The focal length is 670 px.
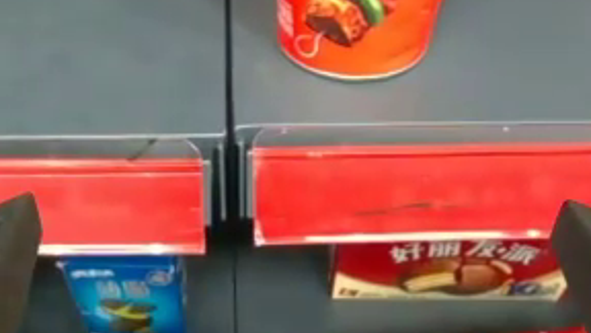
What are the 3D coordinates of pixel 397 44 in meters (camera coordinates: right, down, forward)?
(0.044, -0.052, 0.303)

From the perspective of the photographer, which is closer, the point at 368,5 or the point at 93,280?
the point at 368,5

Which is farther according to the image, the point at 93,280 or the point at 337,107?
the point at 93,280

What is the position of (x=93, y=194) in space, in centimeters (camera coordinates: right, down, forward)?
(-8.8, 1.2, 28.6)

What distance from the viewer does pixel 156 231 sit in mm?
287

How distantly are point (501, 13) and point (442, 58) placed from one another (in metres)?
0.047

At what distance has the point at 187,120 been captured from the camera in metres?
0.286

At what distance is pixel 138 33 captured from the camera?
1.030 feet

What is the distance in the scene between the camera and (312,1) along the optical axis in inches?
11.56

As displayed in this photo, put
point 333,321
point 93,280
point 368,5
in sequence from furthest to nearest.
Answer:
point 333,321, point 93,280, point 368,5

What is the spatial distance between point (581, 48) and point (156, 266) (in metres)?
0.347

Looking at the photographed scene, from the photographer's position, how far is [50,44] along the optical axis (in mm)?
307

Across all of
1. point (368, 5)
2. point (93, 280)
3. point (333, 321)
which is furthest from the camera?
point (333, 321)

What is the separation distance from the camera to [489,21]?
0.338 m

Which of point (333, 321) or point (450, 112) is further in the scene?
point (333, 321)

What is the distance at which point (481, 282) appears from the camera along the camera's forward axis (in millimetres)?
667

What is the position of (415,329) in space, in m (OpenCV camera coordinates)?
(0.119, 0.164, 0.665)

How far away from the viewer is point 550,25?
1.112 feet

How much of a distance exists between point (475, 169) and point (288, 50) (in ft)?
0.322

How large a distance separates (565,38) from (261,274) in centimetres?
43.8

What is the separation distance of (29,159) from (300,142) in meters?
0.116

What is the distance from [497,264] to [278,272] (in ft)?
0.720

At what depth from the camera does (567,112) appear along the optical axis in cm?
30.4
